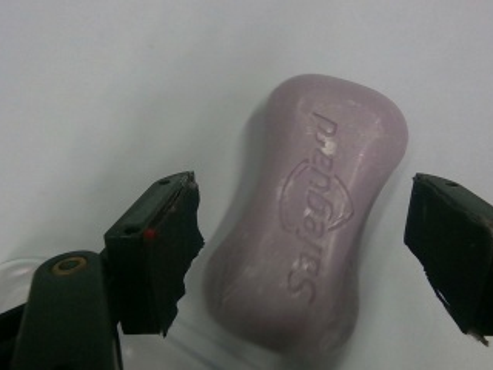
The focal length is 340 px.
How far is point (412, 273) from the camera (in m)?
0.13
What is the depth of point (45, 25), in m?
0.15
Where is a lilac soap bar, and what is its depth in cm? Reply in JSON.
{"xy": [281, 273], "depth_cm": 9.8}
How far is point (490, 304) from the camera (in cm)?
7.0
